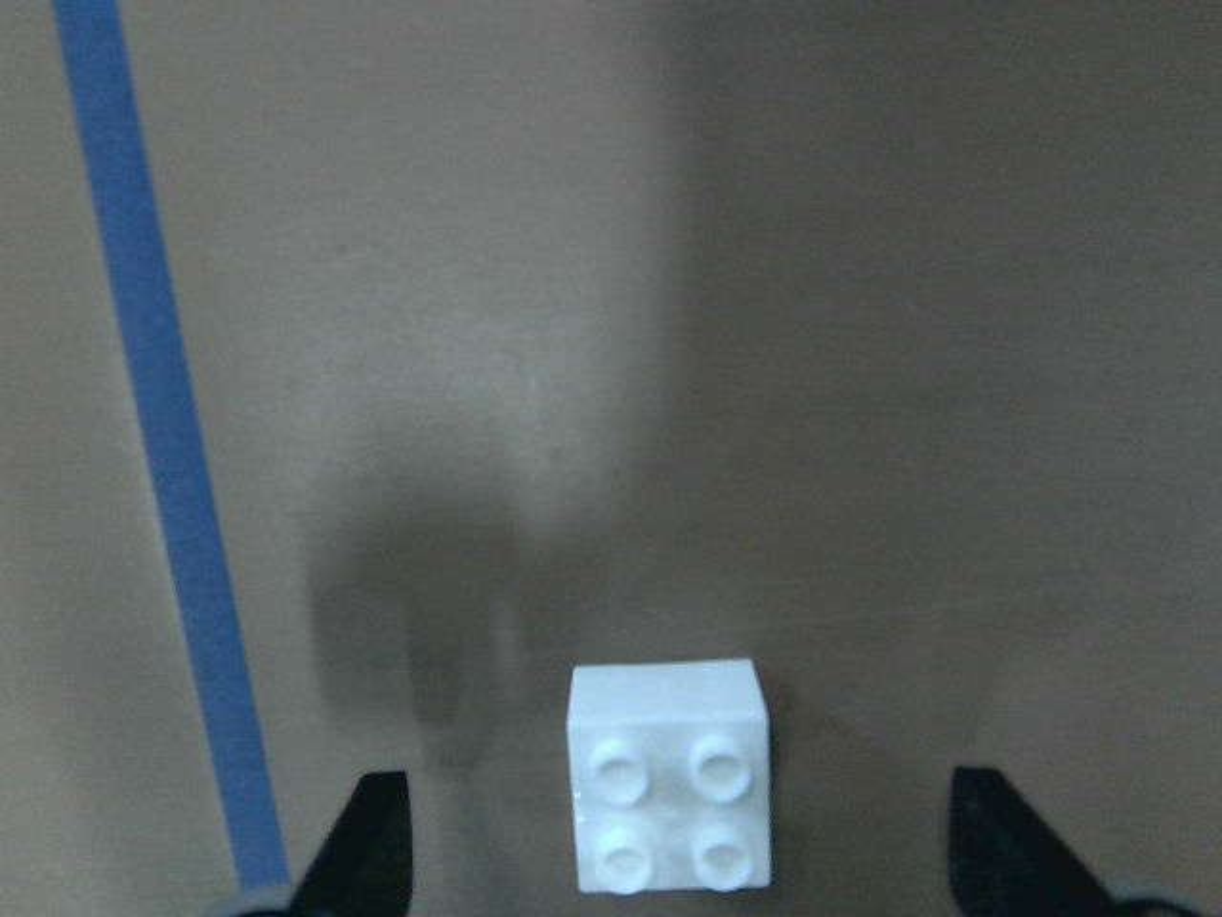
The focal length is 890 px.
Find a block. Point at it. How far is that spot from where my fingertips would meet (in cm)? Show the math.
Where the fingertips would meet: pixel (684, 779), depth ≈ 16.0 cm
Block: pixel (669, 740), depth ≈ 14.1 cm
Forward = object depth - fingertip depth = 14.1 - 16.0 = -1.9 cm
Right of the fingertips ≈ -0.4 cm
Down from the fingertips ≈ -1.3 cm
Total distance = √(forward² + right² + down²) = √((-1.9)² + (-0.4)² + (-1.3)²) = 2.3 cm
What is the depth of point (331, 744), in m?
0.16
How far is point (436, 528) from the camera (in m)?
0.15
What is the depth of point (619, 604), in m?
0.15
